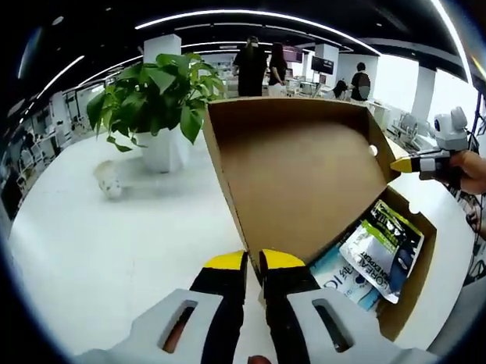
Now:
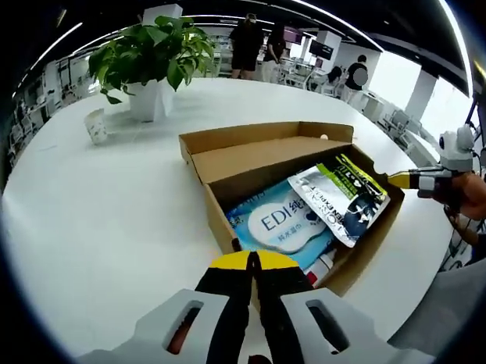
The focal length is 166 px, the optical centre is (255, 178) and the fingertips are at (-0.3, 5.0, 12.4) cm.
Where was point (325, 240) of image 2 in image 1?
[371, 299]
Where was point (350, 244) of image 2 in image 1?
[394, 300]
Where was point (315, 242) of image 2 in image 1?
[362, 302]
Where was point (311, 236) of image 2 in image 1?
[360, 298]
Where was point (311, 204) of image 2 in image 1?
[358, 267]
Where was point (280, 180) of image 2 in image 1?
[329, 248]
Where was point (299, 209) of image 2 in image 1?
[349, 275]
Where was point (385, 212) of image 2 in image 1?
[421, 254]
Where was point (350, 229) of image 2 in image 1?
[394, 285]
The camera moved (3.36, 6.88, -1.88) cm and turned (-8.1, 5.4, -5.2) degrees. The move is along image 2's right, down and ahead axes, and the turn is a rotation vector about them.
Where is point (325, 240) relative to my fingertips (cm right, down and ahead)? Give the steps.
Same point in image 1: (371, 299)
Lens distortion: too large to triangulate
Depth by eye ≈ 17.9 cm
Right of the camera ≈ 8.5 cm
Down from the camera ≈ 7.6 cm
From the fingertips = (right, down, depth) − fingertips = (8.5, 7.6, 17.9) − (-0.3, 5.0, 12.4) = (8.8, 2.6, 5.5) cm
Would closing now pinch that exact spot? no
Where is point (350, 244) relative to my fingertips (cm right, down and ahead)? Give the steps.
Same point in image 1: (394, 300)
Lens distortion: too large to triangulate
Depth by eye ≈ 15.7 cm
Right of the camera ≈ 10.9 cm
Down from the camera ≈ 7.5 cm
From the fingertips = (right, down, depth) − fingertips = (10.9, 7.5, 15.7) − (-0.3, 5.0, 12.4) = (11.2, 2.5, 3.3) cm
Would closing now pinch that exact spot? no
